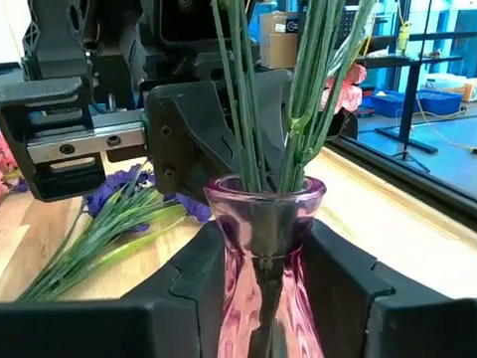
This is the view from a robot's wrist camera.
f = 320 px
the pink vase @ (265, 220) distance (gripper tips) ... 0.024 m
